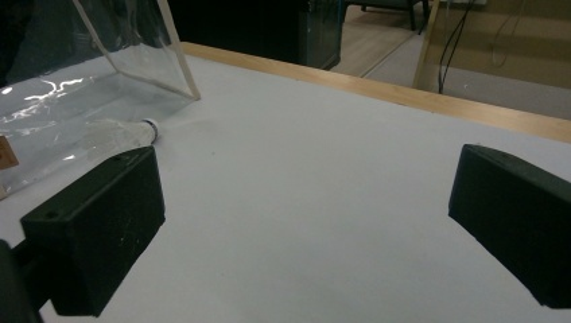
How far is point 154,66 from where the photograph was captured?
42.9cm

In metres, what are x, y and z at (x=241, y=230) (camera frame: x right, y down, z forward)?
(-0.035, 0.057, 0.240)

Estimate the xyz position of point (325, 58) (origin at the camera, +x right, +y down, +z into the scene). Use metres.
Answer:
(0.273, -0.698, 1.985)

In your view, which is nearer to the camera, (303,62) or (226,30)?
(226,30)

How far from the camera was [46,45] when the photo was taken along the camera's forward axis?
17.77 inches

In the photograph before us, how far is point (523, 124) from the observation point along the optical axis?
0.372 m

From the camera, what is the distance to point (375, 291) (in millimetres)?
196

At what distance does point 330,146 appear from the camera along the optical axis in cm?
32.3

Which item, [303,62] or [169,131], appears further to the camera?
[303,62]

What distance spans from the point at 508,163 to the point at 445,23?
146.3 cm

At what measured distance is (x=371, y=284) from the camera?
0.200 meters

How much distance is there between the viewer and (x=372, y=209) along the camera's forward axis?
0.825 ft

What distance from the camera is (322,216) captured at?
0.813ft

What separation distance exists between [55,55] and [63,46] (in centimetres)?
2.2

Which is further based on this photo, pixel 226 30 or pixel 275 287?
pixel 226 30

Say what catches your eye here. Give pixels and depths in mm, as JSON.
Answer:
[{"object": "shuttlecock", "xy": [121, 135], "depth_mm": 315}]

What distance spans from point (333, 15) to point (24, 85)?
5.856ft

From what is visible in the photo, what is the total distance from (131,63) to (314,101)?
30.3 centimetres
